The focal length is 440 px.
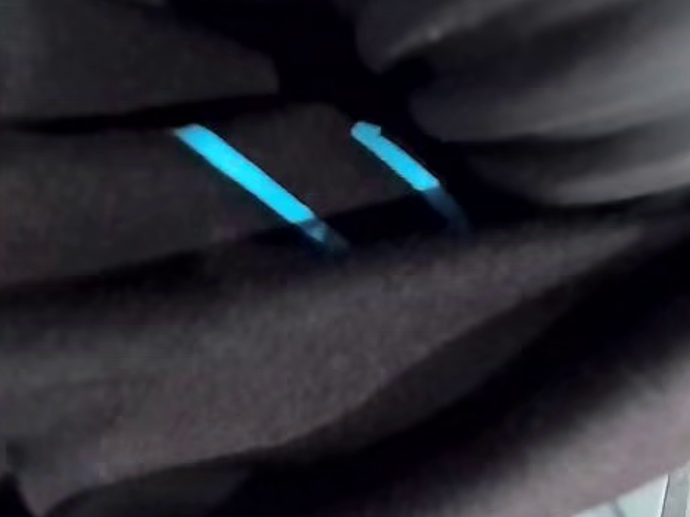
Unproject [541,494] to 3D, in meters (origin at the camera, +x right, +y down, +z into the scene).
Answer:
(0.034, 0.041, 0.074)

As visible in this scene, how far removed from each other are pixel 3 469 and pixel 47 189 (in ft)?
0.149

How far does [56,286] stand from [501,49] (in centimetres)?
7.5

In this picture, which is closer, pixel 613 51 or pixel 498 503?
pixel 613 51

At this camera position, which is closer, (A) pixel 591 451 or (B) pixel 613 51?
(B) pixel 613 51

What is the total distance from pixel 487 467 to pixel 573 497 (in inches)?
0.65

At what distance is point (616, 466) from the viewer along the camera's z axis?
70 millimetres

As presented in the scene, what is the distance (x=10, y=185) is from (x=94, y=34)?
3.0 cm

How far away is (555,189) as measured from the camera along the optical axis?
0.064 metres

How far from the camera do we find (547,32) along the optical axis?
0.053m

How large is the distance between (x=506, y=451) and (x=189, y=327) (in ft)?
0.187

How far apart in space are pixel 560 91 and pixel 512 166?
0.049 feet

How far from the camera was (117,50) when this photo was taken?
0.085 meters

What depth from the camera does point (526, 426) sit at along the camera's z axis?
69 mm

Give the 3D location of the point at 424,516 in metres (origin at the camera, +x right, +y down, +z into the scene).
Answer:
(0.014, 0.045, 0.076)

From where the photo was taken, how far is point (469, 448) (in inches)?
2.97

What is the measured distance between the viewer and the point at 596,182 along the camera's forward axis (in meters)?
0.060

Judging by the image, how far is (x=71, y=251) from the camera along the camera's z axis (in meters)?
0.077

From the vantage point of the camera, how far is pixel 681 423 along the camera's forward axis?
0.064 meters

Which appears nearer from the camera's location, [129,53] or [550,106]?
[550,106]

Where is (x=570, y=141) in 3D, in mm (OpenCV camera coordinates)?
(31, -16, 58)
